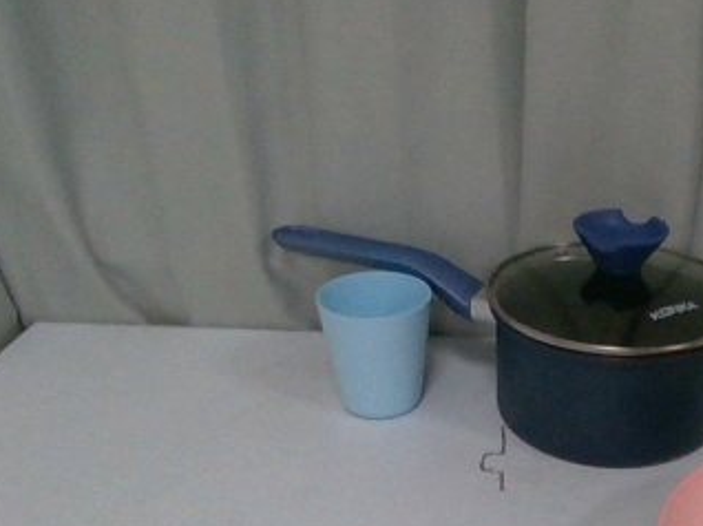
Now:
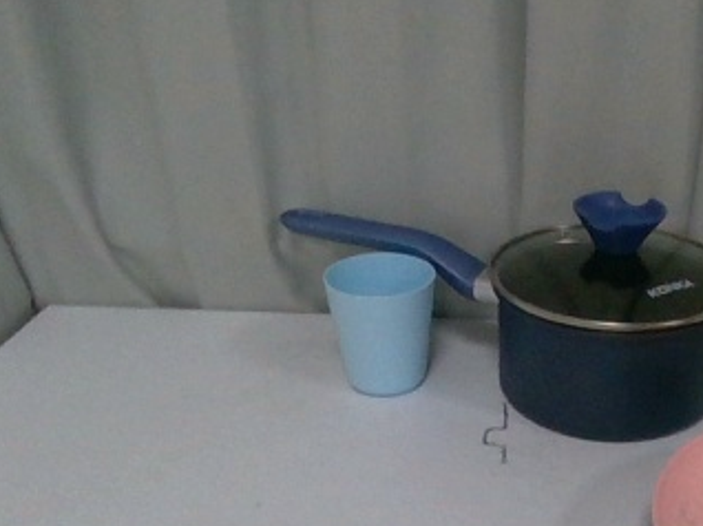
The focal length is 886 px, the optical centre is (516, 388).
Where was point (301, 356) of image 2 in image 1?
[293, 376]
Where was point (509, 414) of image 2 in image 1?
[507, 438]
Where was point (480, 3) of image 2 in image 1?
[478, 15]
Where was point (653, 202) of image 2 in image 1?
[655, 220]
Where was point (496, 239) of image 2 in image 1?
[494, 257]
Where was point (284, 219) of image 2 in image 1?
[275, 236]
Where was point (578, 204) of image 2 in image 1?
[578, 223]
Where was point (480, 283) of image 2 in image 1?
[478, 303]
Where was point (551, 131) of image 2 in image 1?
[550, 146]
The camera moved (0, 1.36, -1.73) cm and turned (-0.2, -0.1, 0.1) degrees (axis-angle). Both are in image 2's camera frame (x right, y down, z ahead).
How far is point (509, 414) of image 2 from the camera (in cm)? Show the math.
Match in image 1: (507, 438)
Lens distortion: small
With the camera's turn undone = (507, 438) rotated by (0.2, 0.1, -0.1) degrees = (509, 435)
Parallax in y = 435 − 414 = 21 px
Pixels from centre = 435 − 388 = 47 px
Depth = (focal length × move down − pixels from centre × move ahead) / parallax = (886 × 1.36 − 47 × (-1.73)) / 21 = (1204.96 − (-81.31)) / 21 = 1286.27 / 21 = 61.3 cm
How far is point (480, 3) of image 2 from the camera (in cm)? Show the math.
Match in image 1: (478, 15)
Lens distortion: small
With the camera's turn undone = (478, 15) rotated by (0.2, 0.1, -0.1) degrees = (479, 11)
Parallax in y = 11 − 3 = 8 px, too small to triangulate
Depth ≈ 57.5 cm
